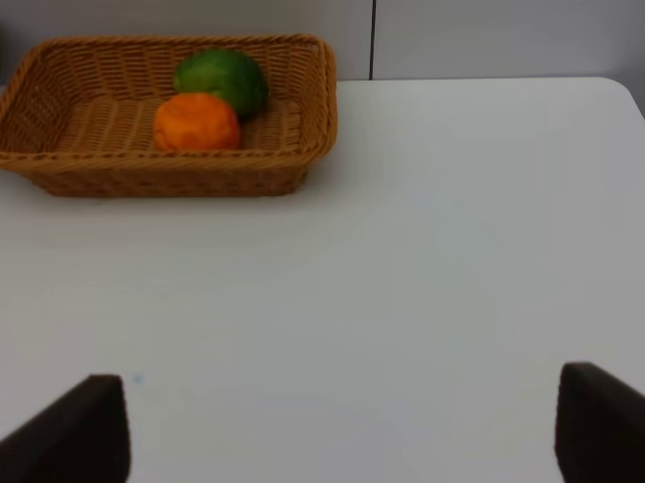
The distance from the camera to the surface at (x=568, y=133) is 631 millimetres.
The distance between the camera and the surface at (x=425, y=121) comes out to 643 millimetres.
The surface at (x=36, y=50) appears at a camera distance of 616 millimetres.
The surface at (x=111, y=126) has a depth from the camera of 633 millimetres.
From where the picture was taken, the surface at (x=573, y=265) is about 508 millimetres away.
